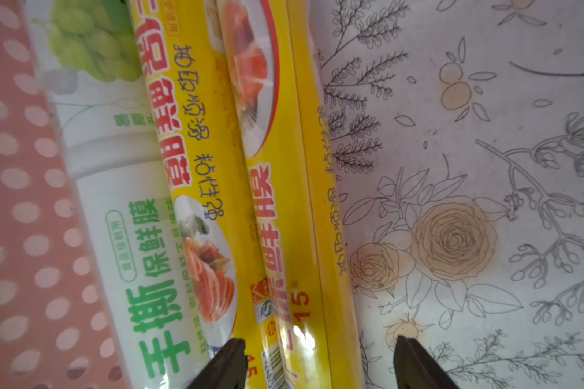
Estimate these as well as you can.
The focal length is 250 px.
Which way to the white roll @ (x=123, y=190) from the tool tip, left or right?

left

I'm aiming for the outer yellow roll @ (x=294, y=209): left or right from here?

left

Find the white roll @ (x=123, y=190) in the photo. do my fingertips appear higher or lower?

lower

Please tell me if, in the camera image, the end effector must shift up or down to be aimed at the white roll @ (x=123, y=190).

up

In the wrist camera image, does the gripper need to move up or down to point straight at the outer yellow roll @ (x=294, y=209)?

up

